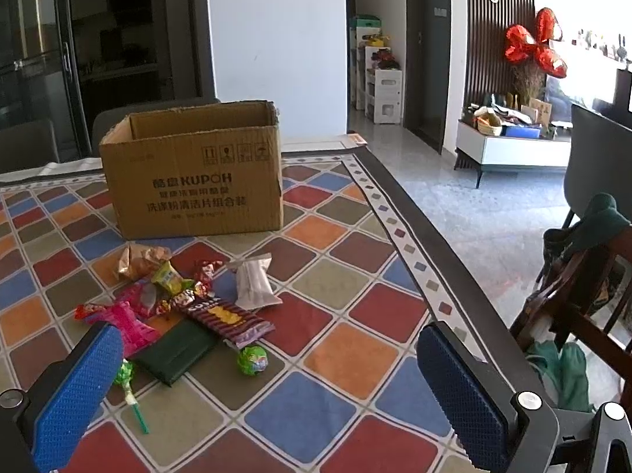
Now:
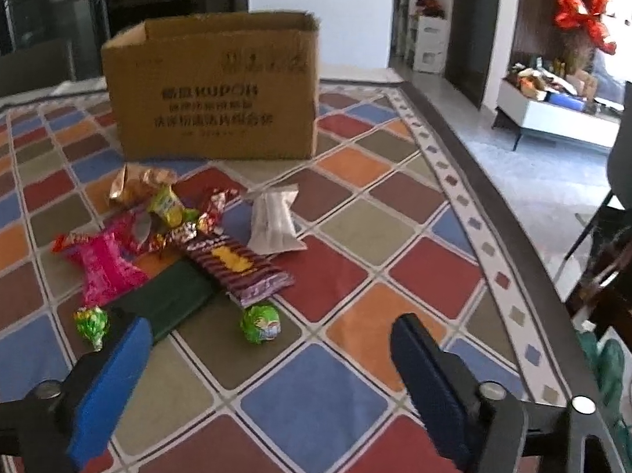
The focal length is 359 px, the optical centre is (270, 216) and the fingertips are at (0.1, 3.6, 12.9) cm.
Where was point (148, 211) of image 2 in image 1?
[153, 282]
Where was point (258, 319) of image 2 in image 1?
[251, 356]
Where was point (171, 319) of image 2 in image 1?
[183, 364]
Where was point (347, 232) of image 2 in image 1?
[314, 287]
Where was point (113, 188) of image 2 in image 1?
[120, 265]
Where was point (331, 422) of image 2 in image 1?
[314, 426]
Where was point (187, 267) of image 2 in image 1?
[190, 324]
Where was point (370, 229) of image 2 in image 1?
[332, 282]
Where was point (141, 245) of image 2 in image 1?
[150, 310]
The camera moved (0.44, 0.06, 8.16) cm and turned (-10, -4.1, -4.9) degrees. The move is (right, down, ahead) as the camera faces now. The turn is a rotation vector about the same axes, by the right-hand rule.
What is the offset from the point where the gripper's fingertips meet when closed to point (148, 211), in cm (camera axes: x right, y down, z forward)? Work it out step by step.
Match in image 1: (153, 282)
Lens distortion: too large to triangulate
Estimated depth ≈ 30.6 cm
Right of the camera ≈ -10.8 cm
Down from the camera ≈ -0.5 cm
Offset = (right, down, depth) − fingertips = (-10.8, -0.5, 30.6) − (0.1, 3.6, 12.9) = (-10.9, -4.1, 17.7) cm
Between the fingers? no
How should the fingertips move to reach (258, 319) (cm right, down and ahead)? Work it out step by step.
Match in image 1: (251, 356)
Lens distortion: too large to triangulate
Estimated depth ≈ 21.4 cm
Right of the camera ≈ -0.7 cm
Down from the camera ≈ 6.3 cm
Offset = (right, down, depth) − fingertips = (-0.7, 6.3, 21.4) − (0.1, 3.6, 12.9) = (-0.8, 2.7, 8.5) cm
Between the fingers? no
